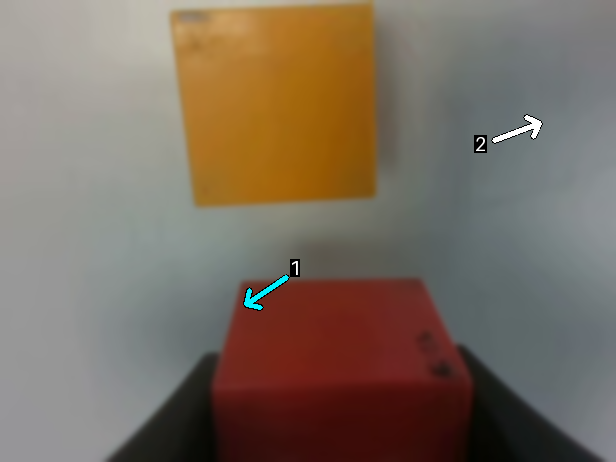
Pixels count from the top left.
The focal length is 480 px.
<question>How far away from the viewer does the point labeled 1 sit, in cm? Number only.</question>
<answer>11.0</answer>
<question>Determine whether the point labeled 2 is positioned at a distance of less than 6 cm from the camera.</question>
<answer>no</answer>
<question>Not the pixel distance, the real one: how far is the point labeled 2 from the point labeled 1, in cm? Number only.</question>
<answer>10.8</answer>
